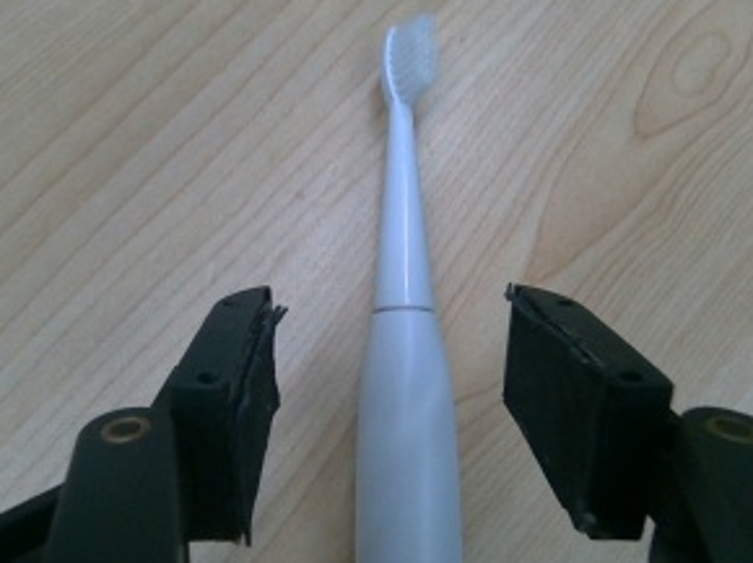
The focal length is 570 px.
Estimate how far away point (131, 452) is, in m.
0.065
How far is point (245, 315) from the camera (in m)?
0.091
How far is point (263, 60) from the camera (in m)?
0.171
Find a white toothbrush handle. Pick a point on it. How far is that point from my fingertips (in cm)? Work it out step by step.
Where the fingertips would meet: at (380, 336), depth ~ 11.4 cm
White toothbrush handle: at (406, 457), depth ~ 13.1 cm
Forward = object depth - fingertip depth = 13.1 - 11.4 = 1.7 cm
Right of the fingertips ~ 0.7 cm
Down from the fingertips ~ 3.0 cm
Distance = sqrt(forward**2 + right**2 + down**2) = sqrt(1.7**2 + 0.7**2 + 3.0**2) = 3.5 cm
